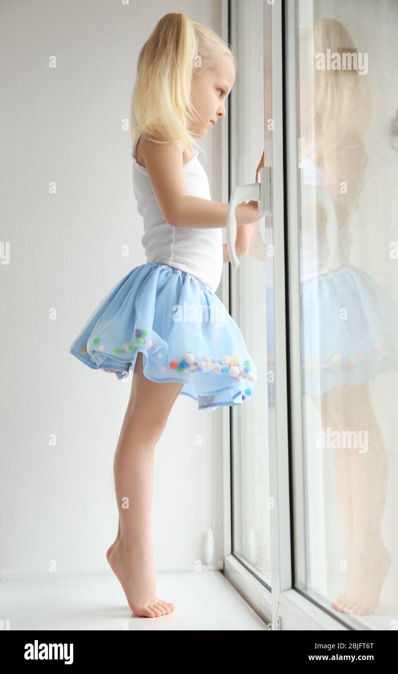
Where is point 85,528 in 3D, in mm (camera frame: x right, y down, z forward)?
(-257, 435, 1319)

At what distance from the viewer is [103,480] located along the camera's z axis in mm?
1339

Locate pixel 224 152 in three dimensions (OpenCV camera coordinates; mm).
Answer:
(63, -463, 1462)

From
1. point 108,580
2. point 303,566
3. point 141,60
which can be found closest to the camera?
point 303,566

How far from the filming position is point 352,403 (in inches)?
28.4

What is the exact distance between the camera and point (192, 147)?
109 centimetres

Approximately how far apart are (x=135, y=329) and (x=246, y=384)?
0.68 feet

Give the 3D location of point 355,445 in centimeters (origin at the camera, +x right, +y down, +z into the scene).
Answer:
(19, 13, 70)

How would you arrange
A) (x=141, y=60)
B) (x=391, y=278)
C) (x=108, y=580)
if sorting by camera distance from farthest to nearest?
(x=108, y=580), (x=141, y=60), (x=391, y=278)

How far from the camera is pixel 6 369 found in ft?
4.41

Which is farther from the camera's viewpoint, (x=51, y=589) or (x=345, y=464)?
(x=51, y=589)

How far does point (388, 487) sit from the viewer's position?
2.07ft

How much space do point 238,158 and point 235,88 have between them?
7.5 inches

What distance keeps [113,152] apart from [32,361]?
0.55 metres

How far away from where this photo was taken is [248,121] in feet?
4.42

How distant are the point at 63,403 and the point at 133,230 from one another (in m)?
0.45

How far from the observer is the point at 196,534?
4.47ft

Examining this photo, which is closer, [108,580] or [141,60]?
[141,60]

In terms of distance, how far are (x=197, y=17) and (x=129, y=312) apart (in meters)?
0.95

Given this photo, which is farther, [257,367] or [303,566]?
[257,367]

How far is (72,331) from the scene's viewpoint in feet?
4.48

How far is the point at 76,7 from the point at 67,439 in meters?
1.07
